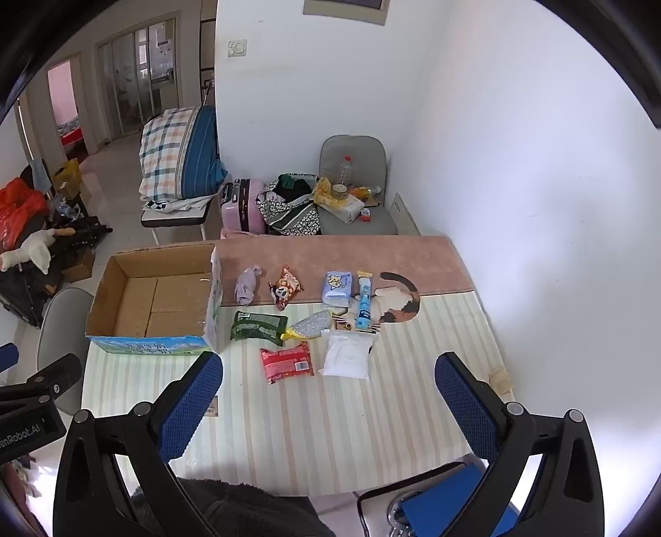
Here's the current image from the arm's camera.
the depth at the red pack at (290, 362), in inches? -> ~21.0 in
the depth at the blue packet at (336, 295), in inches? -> ~25.5 in
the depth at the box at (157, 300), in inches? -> ~23.2 in
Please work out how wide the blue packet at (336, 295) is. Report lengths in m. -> ~0.072 m
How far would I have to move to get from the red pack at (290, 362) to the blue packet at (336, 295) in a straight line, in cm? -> ~20.9 cm
